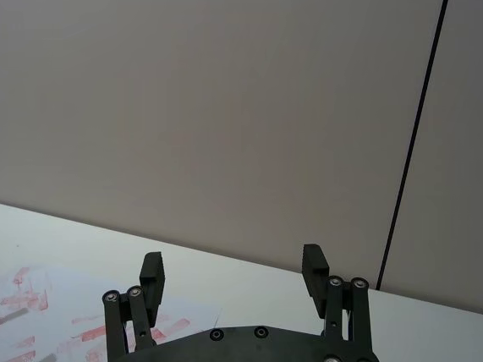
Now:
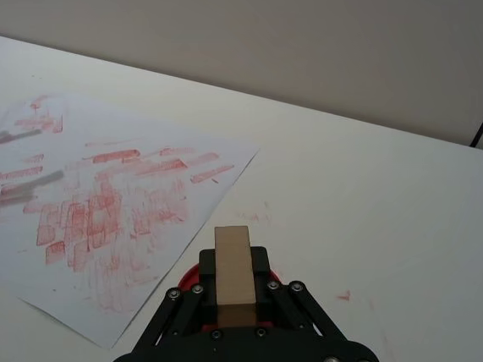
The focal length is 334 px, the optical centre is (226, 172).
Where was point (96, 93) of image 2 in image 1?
[74, 261]
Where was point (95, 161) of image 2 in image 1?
[83, 340]
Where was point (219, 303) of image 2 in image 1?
out of view
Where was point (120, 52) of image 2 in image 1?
[91, 216]
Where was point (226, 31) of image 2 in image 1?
[185, 205]
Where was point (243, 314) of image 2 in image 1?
out of view
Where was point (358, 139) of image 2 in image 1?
[295, 292]
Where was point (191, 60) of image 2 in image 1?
[156, 225]
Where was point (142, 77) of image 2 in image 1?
[113, 240]
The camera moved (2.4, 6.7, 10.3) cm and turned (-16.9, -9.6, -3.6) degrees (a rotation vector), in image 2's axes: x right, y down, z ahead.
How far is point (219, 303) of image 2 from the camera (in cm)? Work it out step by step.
Match in image 1: out of view, so can't triangulate
Estimated depth ≈ 14.0 cm
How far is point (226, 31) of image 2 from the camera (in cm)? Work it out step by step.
Match in image 1: (185, 205)
Lens distortion: small
Without the rotation = (185, 205) rotated by (16.9, 9.6, 3.6) degrees = (242, 105)
Disparity in y = 105 - 31 = 74 px
Pixels from centre = 105 - 172 = -67 px
Depth = (focal length * move down - pixels from centre * move ahead) / disparity = (334 * 6.7 - (-67) * 10.3) / 74 = (2237.8 - (-690.1)) / 74 = 2927.9 / 74 = 39.6 cm
